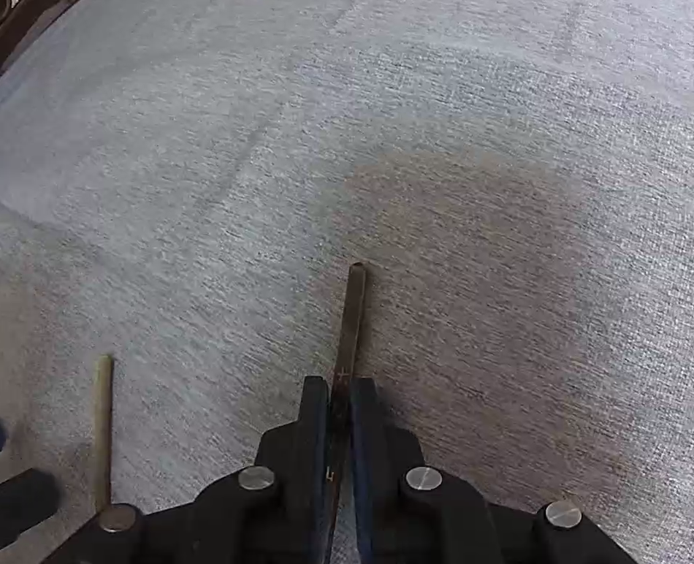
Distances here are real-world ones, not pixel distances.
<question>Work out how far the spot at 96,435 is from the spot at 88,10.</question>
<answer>38.7 centimetres.</answer>
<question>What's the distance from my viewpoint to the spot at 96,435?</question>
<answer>14.1 centimetres.</answer>
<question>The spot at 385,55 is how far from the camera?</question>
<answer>18.1 centimetres.</answer>
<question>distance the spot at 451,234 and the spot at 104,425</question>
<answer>14.0 centimetres.</answer>
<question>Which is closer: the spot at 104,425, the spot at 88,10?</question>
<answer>The spot at 104,425.</answer>
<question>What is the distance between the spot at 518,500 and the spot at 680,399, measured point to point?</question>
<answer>5.8 centimetres.</answer>
